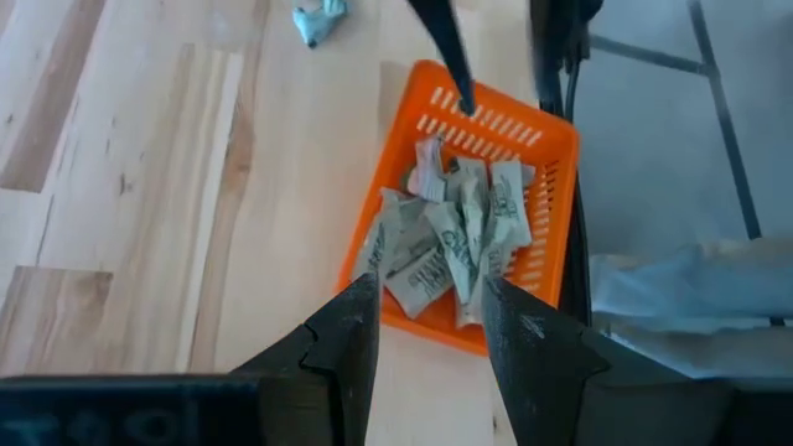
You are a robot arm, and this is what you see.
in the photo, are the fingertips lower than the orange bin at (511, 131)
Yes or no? yes
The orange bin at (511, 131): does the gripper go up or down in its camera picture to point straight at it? up
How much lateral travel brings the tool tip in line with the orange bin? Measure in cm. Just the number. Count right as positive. +6.1
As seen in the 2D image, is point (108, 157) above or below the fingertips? above
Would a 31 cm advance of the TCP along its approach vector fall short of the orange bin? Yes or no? no
